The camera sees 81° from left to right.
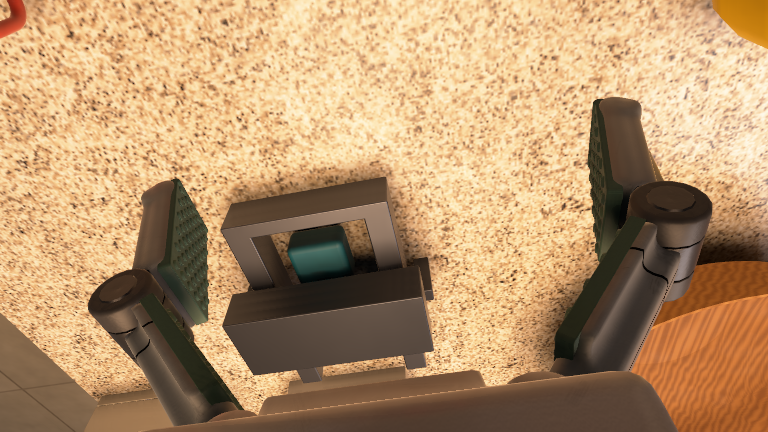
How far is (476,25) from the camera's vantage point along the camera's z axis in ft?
1.382

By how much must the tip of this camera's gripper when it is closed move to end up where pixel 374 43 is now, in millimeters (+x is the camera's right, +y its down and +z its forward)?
(-9, -148, 272)

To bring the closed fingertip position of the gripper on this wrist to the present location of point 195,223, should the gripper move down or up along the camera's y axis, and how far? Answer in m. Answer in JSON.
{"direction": "down", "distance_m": 0.019}

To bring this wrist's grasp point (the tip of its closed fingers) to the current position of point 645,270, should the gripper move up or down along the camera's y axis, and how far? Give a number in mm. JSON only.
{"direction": "down", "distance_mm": 27}

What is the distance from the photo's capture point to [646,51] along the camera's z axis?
0.439 m

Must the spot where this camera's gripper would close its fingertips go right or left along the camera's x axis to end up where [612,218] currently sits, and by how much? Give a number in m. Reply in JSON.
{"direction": "right", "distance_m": 0.057}

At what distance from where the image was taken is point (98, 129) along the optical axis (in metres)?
0.478

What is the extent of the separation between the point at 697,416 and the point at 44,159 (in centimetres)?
101.7

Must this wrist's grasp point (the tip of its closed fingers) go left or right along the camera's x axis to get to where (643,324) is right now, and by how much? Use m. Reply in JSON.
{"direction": "right", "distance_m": 0.050}

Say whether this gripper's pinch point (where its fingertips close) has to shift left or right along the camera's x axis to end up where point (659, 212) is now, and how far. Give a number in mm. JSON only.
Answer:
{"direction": "right", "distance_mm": 59}

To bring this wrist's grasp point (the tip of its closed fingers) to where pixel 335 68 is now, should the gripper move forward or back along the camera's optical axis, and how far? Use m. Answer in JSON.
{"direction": "forward", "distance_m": 0.286}

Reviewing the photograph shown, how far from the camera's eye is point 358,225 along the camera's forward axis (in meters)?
0.564

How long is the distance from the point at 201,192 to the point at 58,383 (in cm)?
254.8

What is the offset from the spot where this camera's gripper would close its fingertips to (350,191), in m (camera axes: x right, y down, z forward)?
(-0.038, -0.011, 0.351)

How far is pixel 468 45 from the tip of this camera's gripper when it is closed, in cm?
32.2

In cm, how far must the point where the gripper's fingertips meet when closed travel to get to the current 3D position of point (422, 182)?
37.3

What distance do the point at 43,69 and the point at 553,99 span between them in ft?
1.669

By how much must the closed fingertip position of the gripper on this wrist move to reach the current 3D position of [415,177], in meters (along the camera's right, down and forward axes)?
(0.037, -0.028, 0.365)

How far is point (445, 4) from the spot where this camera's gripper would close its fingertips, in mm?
313

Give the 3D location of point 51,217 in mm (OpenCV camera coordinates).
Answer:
(-404, 2, 547)
